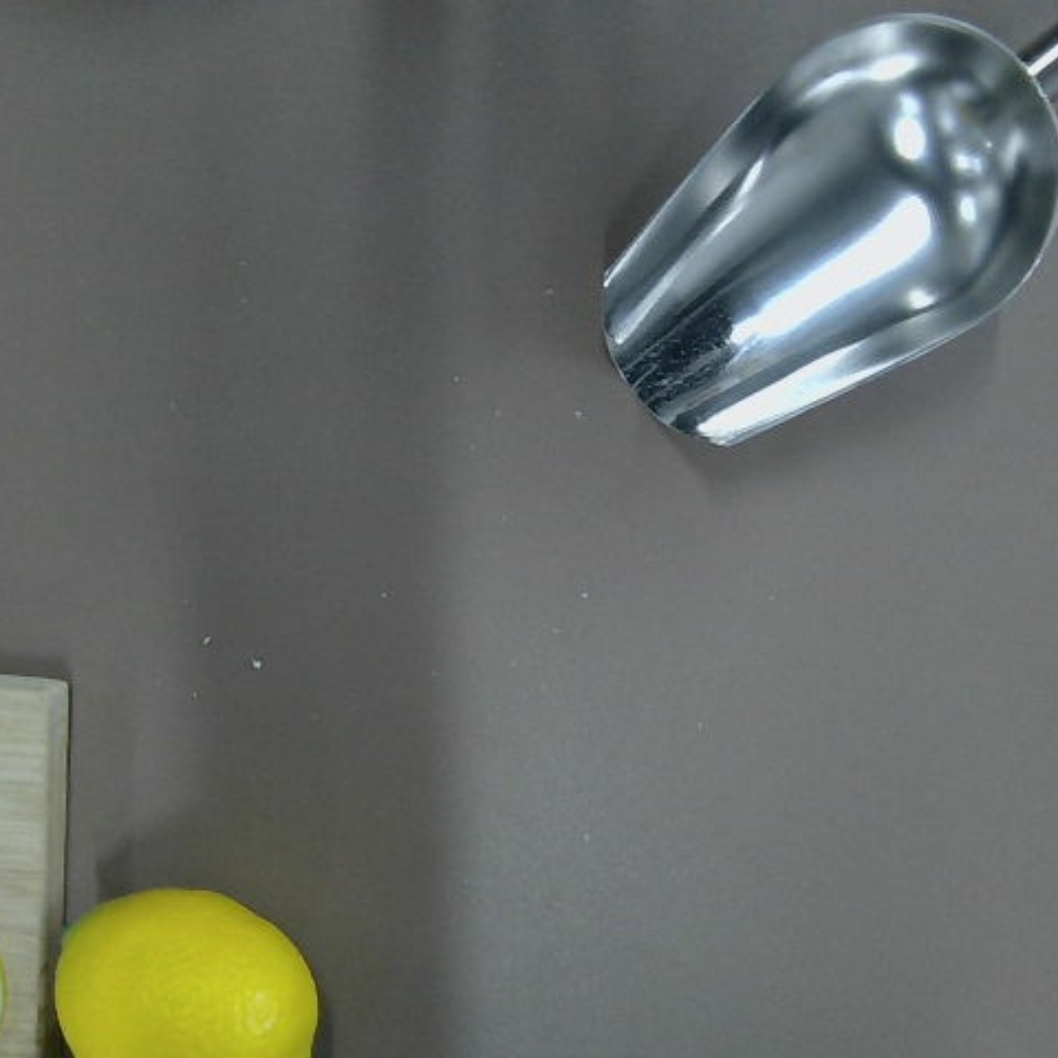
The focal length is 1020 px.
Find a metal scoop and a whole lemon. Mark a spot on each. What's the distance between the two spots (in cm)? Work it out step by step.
Metal scoop: pixel (838, 230), depth ≈ 32.2 cm
Whole lemon: pixel (186, 981), depth ≈ 31.8 cm
Difference across the image ≈ 31.2 cm
Depth difference = 32.2 - 31.8 = 0.4 cm
Distance = sqrt(difference across the image^2 + depth difference^2) = sqrt(31.2^2 + 0.4^2) = 31.2 cm
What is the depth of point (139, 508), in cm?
35.9
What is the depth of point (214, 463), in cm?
35.8
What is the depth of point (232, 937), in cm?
33.2
